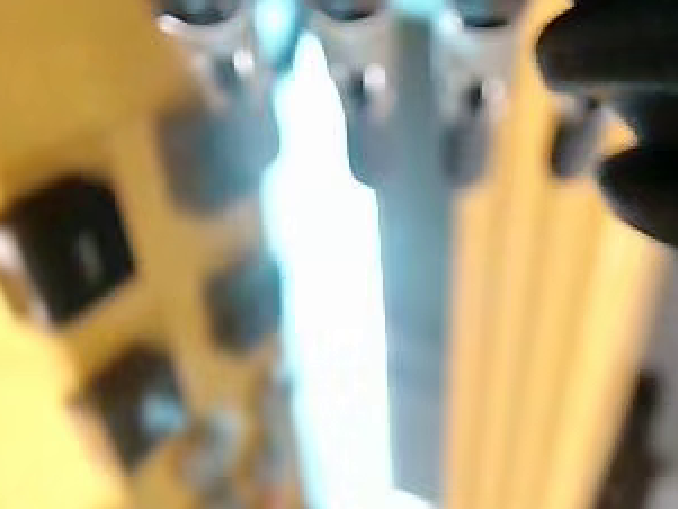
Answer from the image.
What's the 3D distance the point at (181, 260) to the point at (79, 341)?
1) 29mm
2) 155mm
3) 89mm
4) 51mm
2
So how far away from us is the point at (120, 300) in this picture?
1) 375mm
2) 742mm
2
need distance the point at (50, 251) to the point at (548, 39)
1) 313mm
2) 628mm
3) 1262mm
2
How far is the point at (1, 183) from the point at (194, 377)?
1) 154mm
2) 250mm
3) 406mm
3
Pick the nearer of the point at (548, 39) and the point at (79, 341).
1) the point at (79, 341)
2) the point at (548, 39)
2
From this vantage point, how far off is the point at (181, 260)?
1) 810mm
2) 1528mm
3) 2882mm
1
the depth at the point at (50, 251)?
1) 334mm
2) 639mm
2
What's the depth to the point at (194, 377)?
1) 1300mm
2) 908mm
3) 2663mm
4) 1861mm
2
